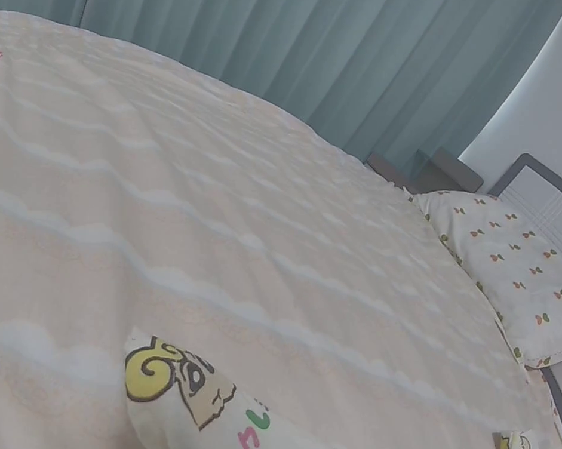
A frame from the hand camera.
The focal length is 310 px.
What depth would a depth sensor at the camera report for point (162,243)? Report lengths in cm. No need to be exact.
18
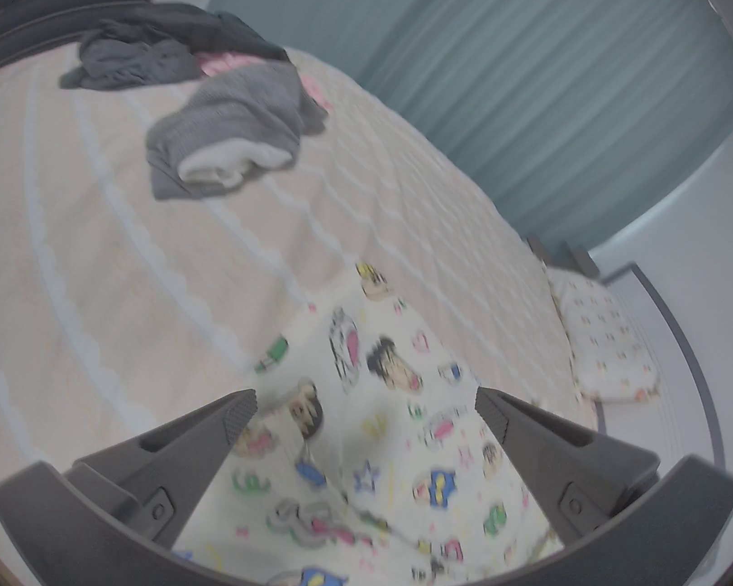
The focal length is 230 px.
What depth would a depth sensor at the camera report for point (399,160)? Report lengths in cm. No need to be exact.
53
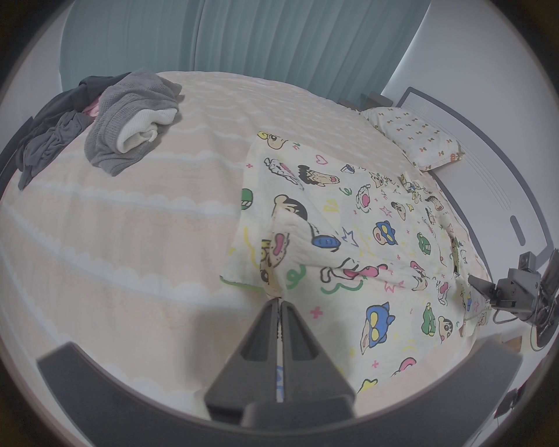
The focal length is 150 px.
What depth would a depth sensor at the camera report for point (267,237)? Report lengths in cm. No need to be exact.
13
